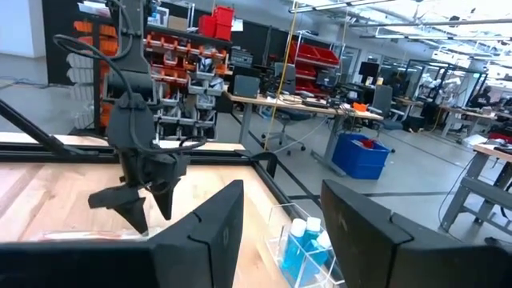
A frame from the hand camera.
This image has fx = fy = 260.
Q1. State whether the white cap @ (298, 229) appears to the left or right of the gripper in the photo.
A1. Right

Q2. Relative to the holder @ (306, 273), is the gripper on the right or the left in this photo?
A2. Left

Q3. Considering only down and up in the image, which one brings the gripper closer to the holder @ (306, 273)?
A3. Down

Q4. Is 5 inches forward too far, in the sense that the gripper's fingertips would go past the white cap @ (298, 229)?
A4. No

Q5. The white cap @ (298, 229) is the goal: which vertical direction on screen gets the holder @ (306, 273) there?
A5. Up

